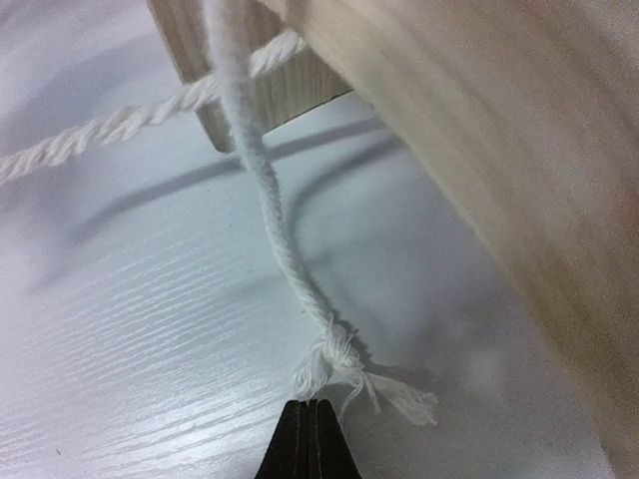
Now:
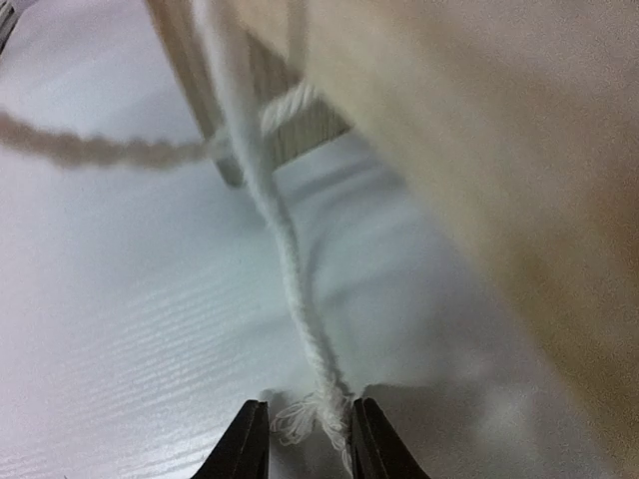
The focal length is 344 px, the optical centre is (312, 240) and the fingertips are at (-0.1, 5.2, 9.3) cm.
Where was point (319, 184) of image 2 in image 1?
[310, 143]
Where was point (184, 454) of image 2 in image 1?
[175, 424]
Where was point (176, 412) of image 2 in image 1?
[167, 381]
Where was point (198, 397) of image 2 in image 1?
[189, 365]
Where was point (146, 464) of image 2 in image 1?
[137, 435]
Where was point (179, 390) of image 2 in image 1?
[169, 358]
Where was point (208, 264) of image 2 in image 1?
[197, 228]
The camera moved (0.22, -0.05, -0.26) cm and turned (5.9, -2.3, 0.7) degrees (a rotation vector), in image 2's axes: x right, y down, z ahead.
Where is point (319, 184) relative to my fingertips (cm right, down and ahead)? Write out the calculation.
Match in image 1: (310, 143)
Lens distortion: small
With the camera's turn undone = (310, 143) rotated by (-5.9, 2.3, -0.7) degrees = (323, 180)
Parallax in x = 323 − 319 = 4 px, too small to triangulate
Depth ≈ 12.9 cm
Right of the camera = (x − centre x) × depth / focal length = (319 − 312) × 12.9 / 344 = 0.3 cm
Down from the camera = (y − centre y) × depth / focal length = (184 − 240) × 12.9 / 344 = -2.1 cm
From the fingertips = (right, down, depth) − fingertips = (0.3, -2.1, 12.9) − (-0.1, 5.2, 9.3) = (0.4, -7.3, 3.6) cm
If I closed now, would that point be between the fingertips? no
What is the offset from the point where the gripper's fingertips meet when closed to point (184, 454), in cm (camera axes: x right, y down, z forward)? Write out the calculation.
Match in image 1: (175, 424)
Lens distortion: too large to triangulate
Depth ≈ 9.1 cm
Right of the camera ≈ -4.1 cm
Down from the camera ≈ 6.9 cm
From the fingertips = (right, down, depth) − fingertips = (-4.1, 6.9, 9.1) − (-0.1, 5.2, 9.3) = (-4.0, 1.7, -0.2) cm
If I closed now, would that point be between the fingertips? maybe
